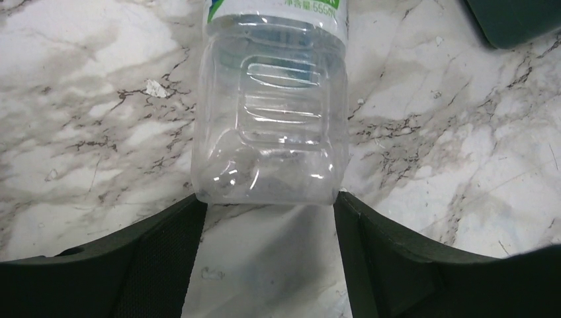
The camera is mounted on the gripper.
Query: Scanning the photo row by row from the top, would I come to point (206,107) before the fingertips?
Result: yes
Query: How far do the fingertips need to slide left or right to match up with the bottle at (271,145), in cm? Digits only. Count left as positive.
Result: -0.3
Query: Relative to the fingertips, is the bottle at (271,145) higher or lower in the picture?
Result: higher
